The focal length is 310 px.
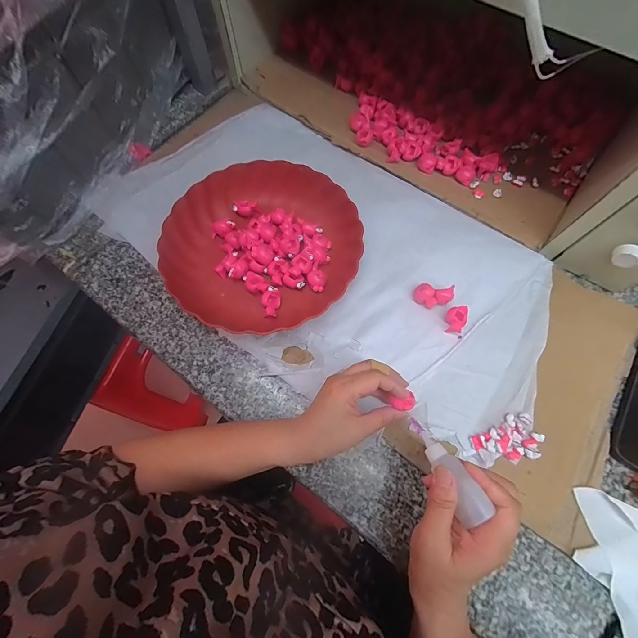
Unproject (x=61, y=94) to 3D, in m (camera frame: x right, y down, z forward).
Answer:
(-0.307, -0.268, 0.368)

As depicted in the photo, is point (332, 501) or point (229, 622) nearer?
point (229, 622)

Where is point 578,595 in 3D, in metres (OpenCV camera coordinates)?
(0.252, 0.268, 0.300)

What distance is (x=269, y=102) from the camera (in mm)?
513

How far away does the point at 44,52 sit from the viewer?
0.337 m

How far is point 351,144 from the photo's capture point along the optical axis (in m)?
0.478

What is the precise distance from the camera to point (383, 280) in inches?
15.81

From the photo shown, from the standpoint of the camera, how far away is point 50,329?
0.480 meters

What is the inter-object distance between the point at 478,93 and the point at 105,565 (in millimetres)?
704

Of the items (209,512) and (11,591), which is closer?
(11,591)

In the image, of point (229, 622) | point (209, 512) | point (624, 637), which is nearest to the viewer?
point (229, 622)

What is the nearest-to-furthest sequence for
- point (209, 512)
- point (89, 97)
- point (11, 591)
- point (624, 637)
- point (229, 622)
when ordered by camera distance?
1. point (11, 591)
2. point (229, 622)
3. point (209, 512)
4. point (624, 637)
5. point (89, 97)

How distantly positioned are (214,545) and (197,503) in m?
0.048

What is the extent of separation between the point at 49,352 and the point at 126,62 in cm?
43.9

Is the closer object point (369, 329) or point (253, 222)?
point (369, 329)

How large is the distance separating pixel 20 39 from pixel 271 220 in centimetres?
29.9

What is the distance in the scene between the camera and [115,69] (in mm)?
413

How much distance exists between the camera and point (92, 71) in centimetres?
38.4

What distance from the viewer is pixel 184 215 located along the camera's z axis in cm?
40.5

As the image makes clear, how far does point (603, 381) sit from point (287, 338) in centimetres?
38.5

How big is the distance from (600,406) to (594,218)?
0.217m

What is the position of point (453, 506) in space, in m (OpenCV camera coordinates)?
(0.105, 0.147, 0.241)

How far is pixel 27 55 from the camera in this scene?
0.321 meters
